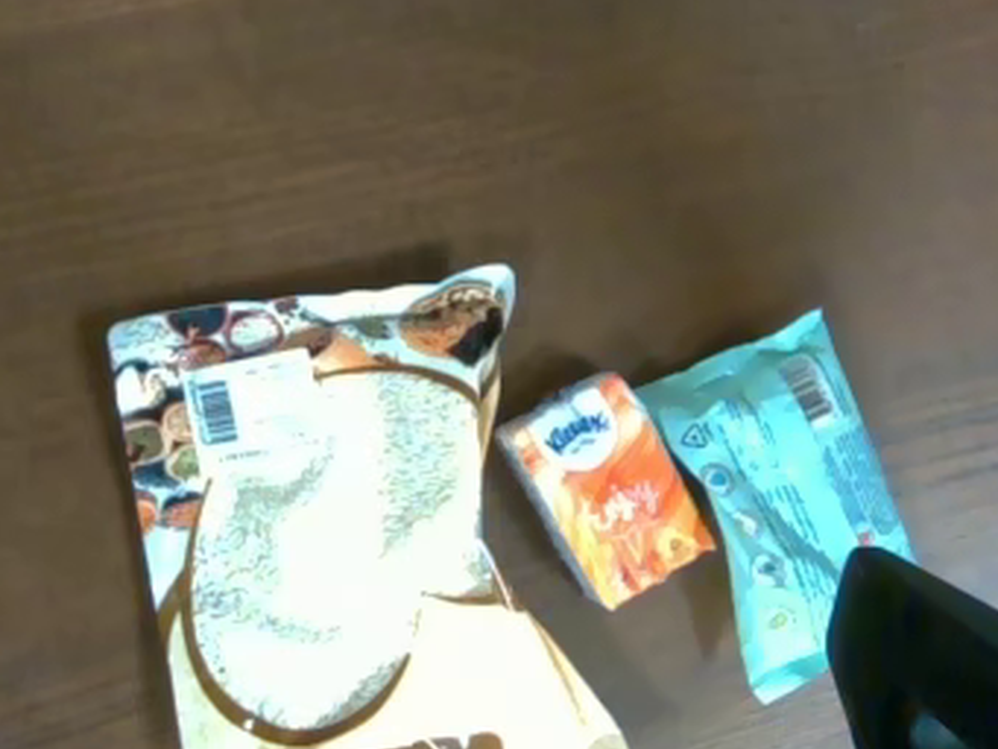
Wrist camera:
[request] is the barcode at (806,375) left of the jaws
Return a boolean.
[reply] False
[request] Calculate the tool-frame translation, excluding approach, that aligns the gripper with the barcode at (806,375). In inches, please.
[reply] It's 6.6 inches right and 4.8 inches down in the gripper's frame.
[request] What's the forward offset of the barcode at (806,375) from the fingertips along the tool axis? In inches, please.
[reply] Something like 9.3 inches.
